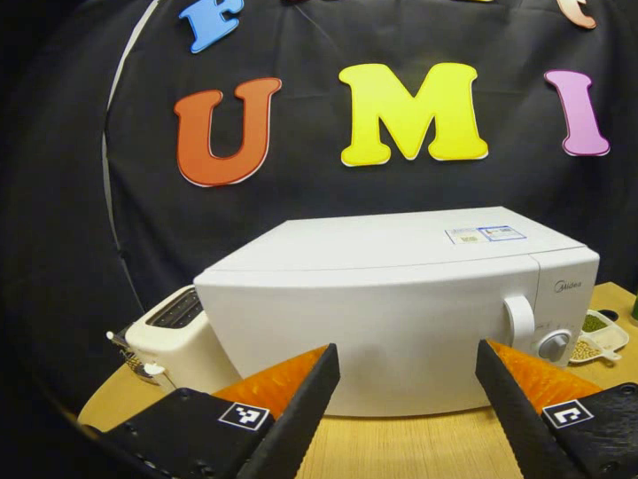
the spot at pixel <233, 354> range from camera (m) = 0.287
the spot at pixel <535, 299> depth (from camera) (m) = 0.189
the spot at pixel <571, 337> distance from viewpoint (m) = 0.187
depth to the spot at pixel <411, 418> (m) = 0.281
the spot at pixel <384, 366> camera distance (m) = 0.246
